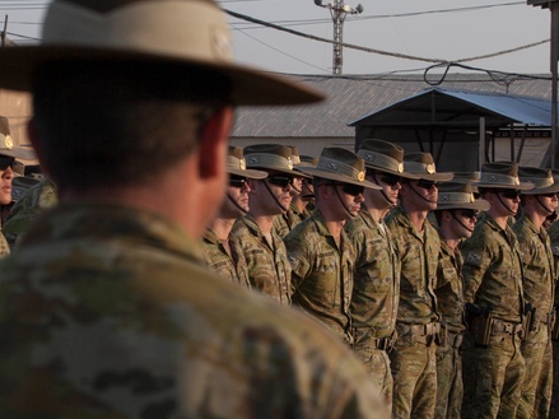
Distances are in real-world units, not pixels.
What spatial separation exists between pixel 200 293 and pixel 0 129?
18.7 feet

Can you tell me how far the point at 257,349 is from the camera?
1.88 metres

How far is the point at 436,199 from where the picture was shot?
33.8 ft

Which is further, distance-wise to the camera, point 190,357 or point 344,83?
point 344,83

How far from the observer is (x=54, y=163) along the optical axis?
2.05 m

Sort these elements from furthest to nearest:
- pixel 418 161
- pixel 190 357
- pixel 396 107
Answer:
pixel 396 107, pixel 418 161, pixel 190 357

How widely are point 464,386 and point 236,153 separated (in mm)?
2552

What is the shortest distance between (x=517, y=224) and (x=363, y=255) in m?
2.39

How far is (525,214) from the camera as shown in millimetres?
11415

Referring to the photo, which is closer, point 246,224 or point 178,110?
point 178,110

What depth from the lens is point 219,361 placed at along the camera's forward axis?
1.88 metres

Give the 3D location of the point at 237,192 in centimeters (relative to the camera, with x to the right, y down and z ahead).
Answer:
(-23, -9, 859)

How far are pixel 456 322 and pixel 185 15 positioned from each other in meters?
8.31

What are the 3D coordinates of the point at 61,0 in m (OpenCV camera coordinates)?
(-0.29, -0.28, 2.06)

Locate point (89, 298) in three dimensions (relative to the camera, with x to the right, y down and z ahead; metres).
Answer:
(-0.24, 0.11, 1.93)

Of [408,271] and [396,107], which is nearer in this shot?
[408,271]

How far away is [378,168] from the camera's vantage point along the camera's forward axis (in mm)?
9838

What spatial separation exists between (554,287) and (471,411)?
161 cm

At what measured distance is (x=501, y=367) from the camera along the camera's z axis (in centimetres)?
1039

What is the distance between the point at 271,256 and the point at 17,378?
6603 millimetres

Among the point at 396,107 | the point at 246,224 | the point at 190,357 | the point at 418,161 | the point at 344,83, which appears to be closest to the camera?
the point at 190,357

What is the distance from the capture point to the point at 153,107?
2.00 metres

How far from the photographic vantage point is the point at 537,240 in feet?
37.1
